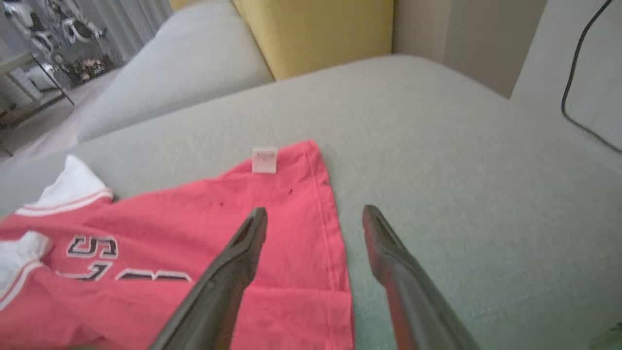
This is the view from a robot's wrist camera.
To be in the horizontal centre of the wrist-camera image, the red fabric garment at (154, 236) would need to be nudged to the right.
With respect to the red fabric garment at (154, 236), the white label at (264, 153) is positioned to the right in the frame.
Sliding the red fabric garment at (154, 236) over to the white label at (264, 153) would move it in the image in this vertical direction: up.
